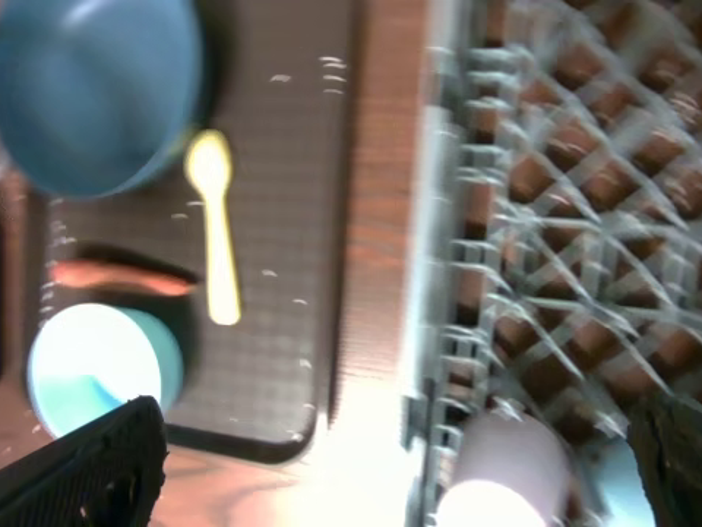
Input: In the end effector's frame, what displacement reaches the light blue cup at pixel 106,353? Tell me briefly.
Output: Shift 24.8 cm left, 17.2 cm down and 26.6 cm forward.
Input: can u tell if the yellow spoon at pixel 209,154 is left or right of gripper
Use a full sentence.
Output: Relative to the gripper, the yellow spoon at pixel 209,154 is on the left.
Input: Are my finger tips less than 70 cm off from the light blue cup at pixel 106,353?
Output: Yep
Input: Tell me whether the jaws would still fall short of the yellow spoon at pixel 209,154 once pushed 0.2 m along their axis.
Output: Yep
